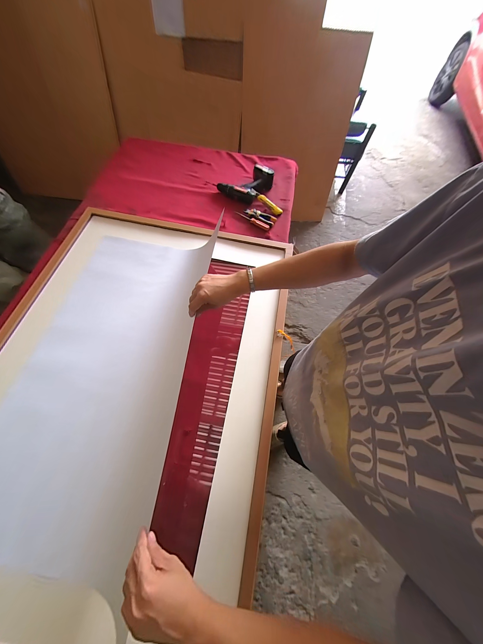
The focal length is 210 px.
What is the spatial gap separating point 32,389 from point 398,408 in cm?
83.7

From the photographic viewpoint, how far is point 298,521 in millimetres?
1077

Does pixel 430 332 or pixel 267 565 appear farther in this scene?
pixel 267 565

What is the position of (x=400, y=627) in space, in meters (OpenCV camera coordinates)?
(0.151, 0.291, 0.199)

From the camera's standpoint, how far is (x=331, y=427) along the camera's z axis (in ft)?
1.129

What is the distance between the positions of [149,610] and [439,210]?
62.7cm

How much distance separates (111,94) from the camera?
1.469 m

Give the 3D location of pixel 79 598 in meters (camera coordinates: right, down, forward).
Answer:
(-0.380, 0.647, 0.490)

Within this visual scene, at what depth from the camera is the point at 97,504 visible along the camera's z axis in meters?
0.500

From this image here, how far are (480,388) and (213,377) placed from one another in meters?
0.698

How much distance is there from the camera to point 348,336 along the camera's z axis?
1.134ft

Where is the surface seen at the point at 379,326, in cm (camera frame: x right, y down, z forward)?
(19.2, 0.6, 28.7)

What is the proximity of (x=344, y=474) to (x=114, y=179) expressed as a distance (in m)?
1.324

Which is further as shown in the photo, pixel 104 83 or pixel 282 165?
pixel 104 83

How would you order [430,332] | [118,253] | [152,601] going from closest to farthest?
[430,332], [152,601], [118,253]

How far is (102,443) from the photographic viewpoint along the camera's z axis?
56.9 cm

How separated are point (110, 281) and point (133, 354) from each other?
0.263m

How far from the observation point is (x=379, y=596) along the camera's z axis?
40.98 inches

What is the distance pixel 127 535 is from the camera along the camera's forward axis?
482 mm

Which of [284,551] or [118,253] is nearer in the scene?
[118,253]

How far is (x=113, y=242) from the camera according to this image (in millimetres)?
778

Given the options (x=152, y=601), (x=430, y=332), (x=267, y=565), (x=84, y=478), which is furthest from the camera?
(x=267, y=565)

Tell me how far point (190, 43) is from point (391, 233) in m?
2.050
